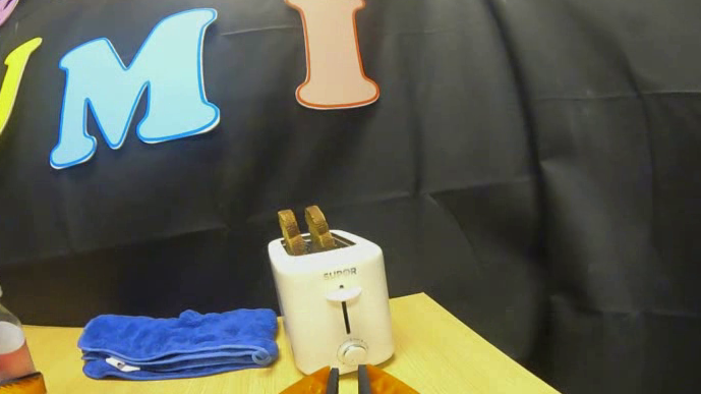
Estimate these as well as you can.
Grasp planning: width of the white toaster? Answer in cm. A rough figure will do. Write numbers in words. Twelve centimetres.
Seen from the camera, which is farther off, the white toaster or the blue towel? The blue towel.
